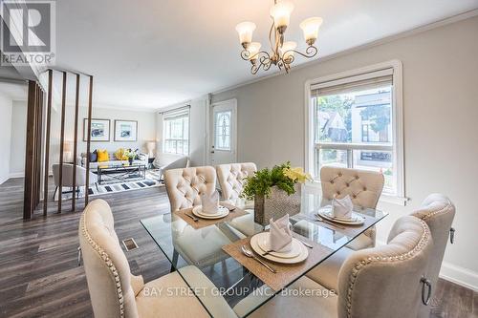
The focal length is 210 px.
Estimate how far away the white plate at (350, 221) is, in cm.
144.6
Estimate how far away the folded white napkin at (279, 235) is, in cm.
100.0
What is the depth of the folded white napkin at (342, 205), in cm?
145.4
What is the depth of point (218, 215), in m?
1.517
